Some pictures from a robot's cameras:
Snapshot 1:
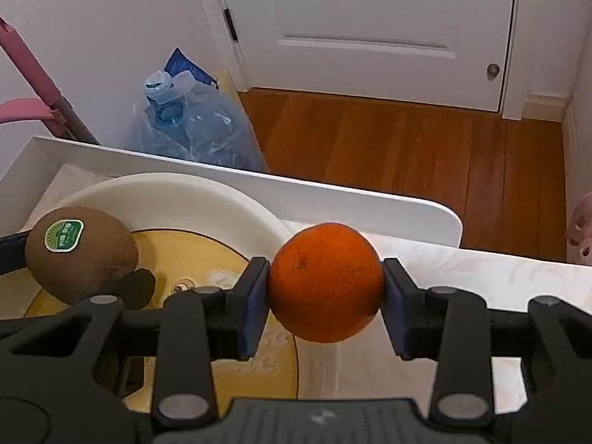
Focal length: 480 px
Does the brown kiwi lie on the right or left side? Left
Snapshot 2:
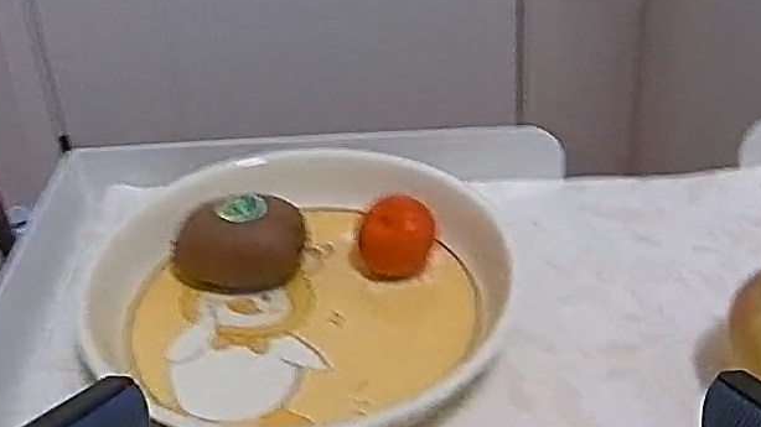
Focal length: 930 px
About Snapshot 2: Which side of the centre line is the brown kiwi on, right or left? Left
